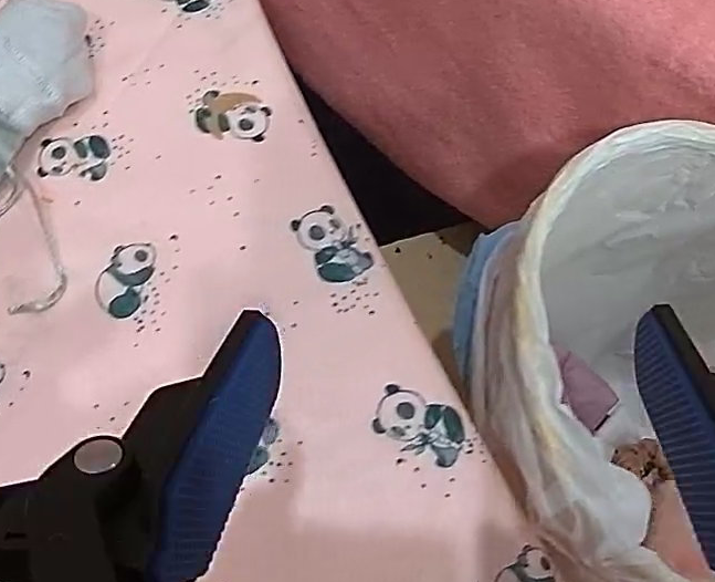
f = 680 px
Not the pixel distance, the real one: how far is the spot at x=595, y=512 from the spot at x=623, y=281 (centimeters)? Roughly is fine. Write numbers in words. Twenty-four centimetres
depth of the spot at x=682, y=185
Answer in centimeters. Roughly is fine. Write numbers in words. Thirty-four centimetres
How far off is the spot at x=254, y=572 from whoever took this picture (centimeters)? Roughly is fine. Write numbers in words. Twenty-two centimetres
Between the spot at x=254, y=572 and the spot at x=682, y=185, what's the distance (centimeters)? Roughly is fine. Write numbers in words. Twenty-nine centimetres
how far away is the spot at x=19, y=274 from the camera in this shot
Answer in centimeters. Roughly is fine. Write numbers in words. Twenty-five centimetres
